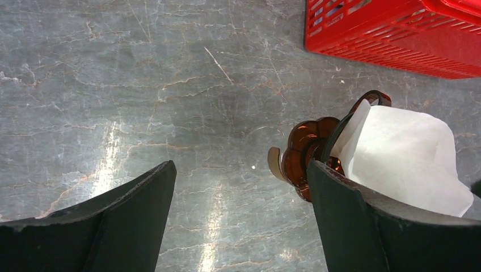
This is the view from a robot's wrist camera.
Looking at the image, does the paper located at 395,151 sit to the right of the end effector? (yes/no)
Yes
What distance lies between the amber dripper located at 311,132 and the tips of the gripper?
About 12.8 centimeters
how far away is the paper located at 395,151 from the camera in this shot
About 16.3 centimeters
